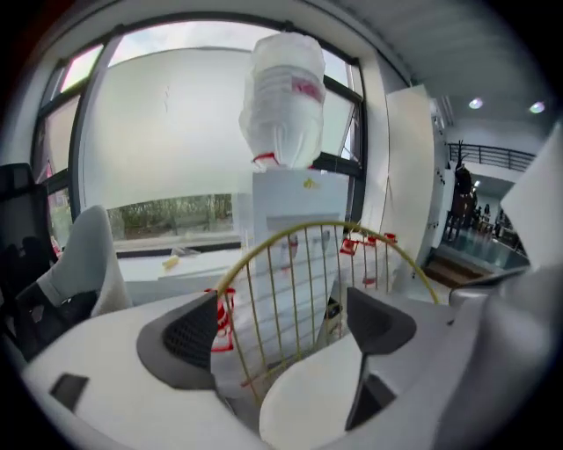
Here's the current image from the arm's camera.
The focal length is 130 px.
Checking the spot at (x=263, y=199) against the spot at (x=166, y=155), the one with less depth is the spot at (x=263, y=199).
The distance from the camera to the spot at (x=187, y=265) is 68.7cm.
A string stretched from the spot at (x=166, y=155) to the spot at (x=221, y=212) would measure 58.4cm.
